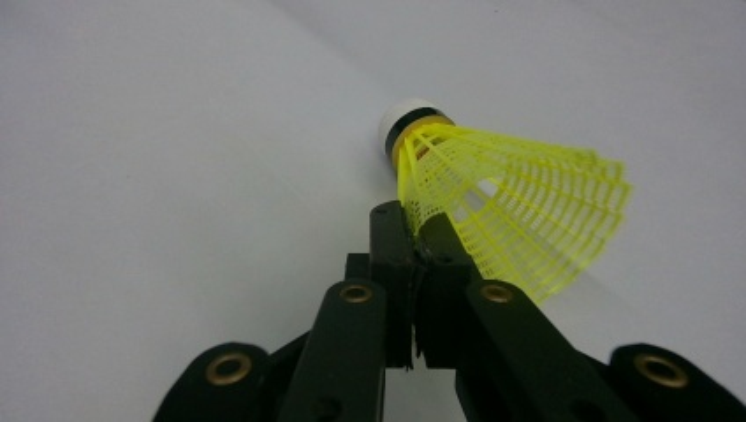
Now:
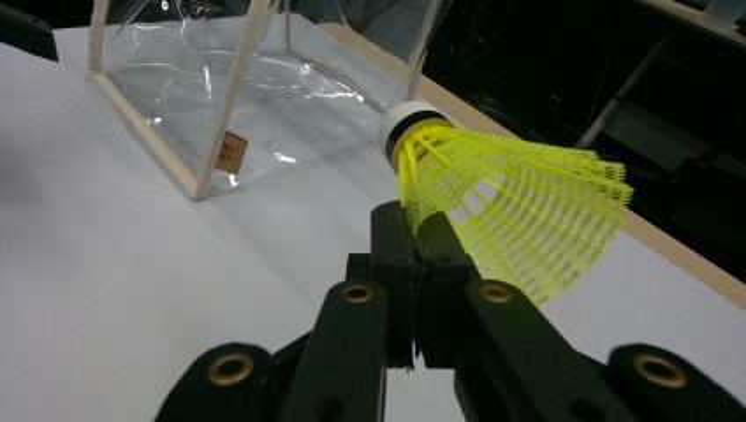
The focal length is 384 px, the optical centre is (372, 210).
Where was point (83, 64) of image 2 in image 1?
out of view
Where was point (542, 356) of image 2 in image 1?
on the gripper
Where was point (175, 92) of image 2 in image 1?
out of view
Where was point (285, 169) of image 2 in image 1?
out of view
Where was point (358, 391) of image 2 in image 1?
on the gripper
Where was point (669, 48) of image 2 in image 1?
out of view
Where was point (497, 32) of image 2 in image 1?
out of view
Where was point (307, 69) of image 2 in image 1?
out of view
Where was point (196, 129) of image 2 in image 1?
out of view
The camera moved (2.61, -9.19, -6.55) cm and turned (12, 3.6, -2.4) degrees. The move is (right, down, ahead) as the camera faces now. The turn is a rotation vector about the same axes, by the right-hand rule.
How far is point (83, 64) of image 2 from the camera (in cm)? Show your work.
In image 1: out of view, so can't triangulate
Estimated depth ≈ 38.1 cm
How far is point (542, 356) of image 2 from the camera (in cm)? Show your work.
In image 1: it moves with the camera, so can't triangulate
Estimated depth ≈ 5.6 cm
